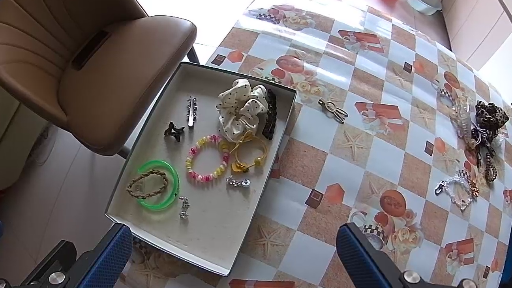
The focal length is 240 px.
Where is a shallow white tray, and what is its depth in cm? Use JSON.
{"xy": [208, 239], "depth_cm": 33.5}
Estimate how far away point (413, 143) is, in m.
0.341
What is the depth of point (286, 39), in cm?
43.5
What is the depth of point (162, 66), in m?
0.615
